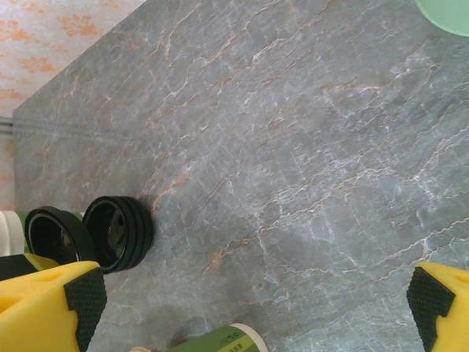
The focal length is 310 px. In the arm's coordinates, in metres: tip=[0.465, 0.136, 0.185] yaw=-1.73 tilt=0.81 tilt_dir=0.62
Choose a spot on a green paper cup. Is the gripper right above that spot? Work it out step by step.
Green paper cup: pixel (462, 3)
Spot straight below the gripper: (388, 223)
Offset right in the picture ≈ 0.053 m
Offset up in the picture ≈ 0.147 m
Picture right, in the arm's axes = (cos(yaw), sin(yaw)) = (cos(-1.73), sin(-1.73)) = (-0.159, -0.987)
Picture up, in the arm's axes = (-sin(yaw), cos(yaw)) = (0.987, -0.159)
Move = offset right · picture right + offset up · picture up = 0.053 · (-0.159, -0.987) + 0.147 · (0.987, -0.159) = (0.137, -0.076) m
Target = tip + move = (0.465, 0.136) + (0.137, -0.076) = (0.602, 0.060) m
Distance to move = √(0.137² + (-0.076)²) = 0.157 m
Lined up (within 0.02 m)? 0.157 ≥ 0.02, so no
